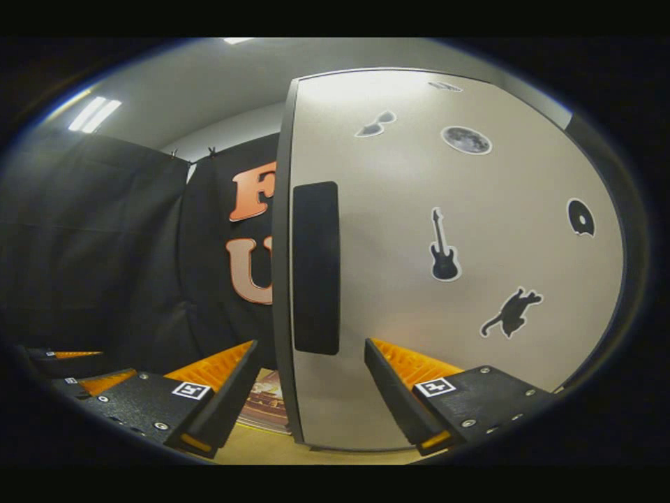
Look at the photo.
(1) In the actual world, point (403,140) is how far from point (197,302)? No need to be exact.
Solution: 99 cm
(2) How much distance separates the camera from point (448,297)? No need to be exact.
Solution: 14 cm
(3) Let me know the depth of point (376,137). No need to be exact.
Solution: 17 cm
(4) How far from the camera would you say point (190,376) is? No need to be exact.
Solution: 8 cm
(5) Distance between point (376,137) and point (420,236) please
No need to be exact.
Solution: 10 cm
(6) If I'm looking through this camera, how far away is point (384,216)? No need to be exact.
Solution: 16 cm
